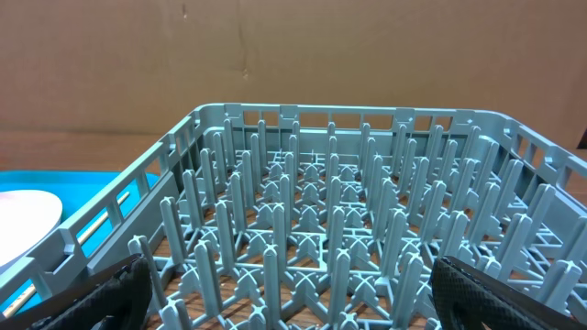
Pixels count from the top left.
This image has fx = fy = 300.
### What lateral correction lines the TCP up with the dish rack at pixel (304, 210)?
right by 15 millimetres

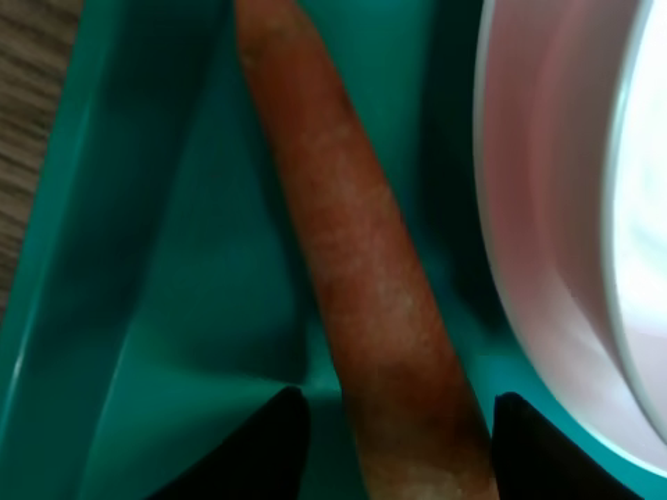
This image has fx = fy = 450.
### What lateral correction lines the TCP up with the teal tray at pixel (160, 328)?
left by 51 millimetres

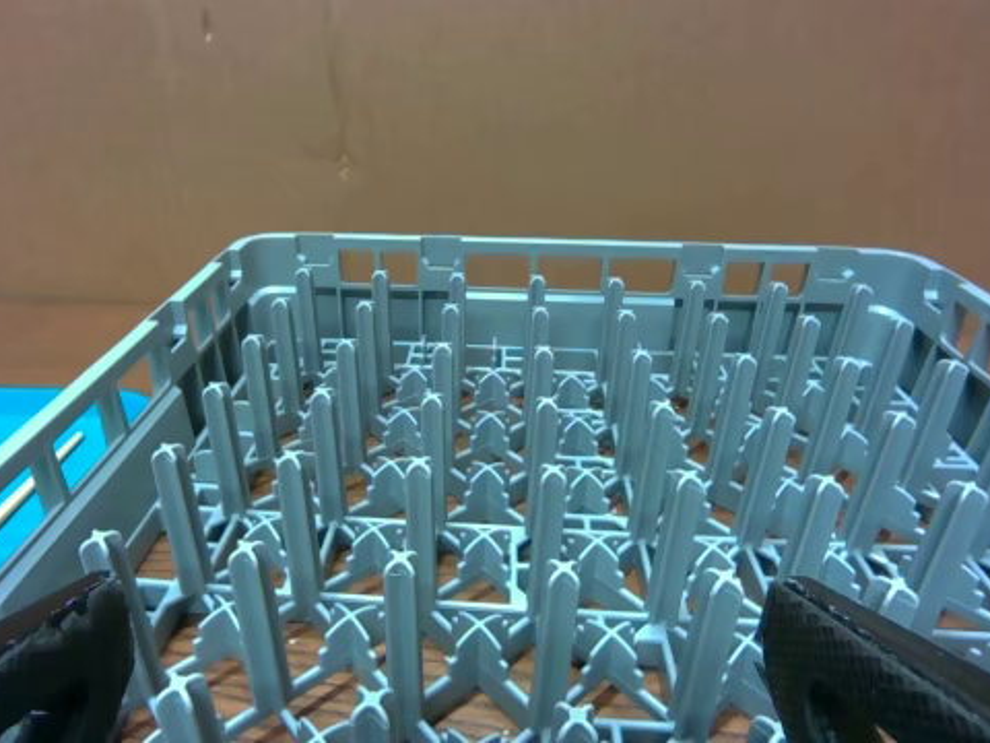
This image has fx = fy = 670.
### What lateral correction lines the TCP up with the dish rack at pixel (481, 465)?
right by 18 millimetres

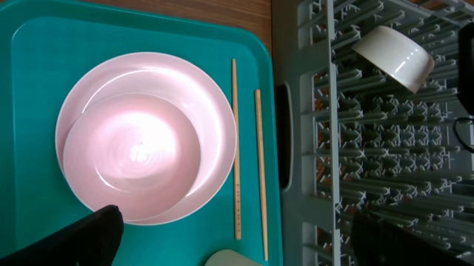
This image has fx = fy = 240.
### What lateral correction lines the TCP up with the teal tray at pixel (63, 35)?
left by 177 millimetres

